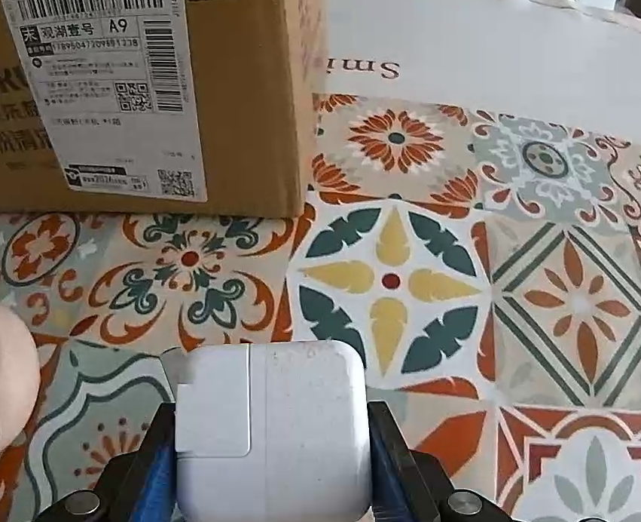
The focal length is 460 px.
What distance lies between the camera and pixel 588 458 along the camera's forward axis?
15.1cm

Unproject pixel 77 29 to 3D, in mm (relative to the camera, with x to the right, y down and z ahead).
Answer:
(-87, -88, 139)

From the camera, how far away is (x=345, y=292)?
0.20 m

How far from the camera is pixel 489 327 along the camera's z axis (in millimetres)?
188

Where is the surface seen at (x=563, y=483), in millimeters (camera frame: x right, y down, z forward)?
(96, 82, 146)

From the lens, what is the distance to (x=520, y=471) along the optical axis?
15.0 centimetres

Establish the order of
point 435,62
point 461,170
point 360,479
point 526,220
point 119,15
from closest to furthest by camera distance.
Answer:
point 360,479, point 119,15, point 526,220, point 461,170, point 435,62

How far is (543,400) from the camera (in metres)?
0.17

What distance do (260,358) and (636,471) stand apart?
0.17 m

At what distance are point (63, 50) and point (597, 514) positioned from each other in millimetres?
273

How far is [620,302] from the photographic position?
194mm

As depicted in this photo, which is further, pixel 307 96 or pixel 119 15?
pixel 307 96

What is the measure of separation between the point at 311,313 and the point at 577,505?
13.6cm

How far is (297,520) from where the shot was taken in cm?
8.8

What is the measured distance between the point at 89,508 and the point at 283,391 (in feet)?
0.16

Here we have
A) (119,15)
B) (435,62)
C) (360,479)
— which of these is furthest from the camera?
(435,62)

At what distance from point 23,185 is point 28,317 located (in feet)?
0.24

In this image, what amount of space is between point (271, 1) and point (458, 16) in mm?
325

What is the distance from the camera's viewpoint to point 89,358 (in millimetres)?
181

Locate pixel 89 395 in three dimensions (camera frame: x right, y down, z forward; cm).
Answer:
(-9.6, 5.5, 17.1)

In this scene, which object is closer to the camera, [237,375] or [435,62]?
[237,375]

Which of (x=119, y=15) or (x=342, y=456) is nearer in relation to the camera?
(x=342, y=456)

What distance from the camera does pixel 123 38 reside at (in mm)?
143
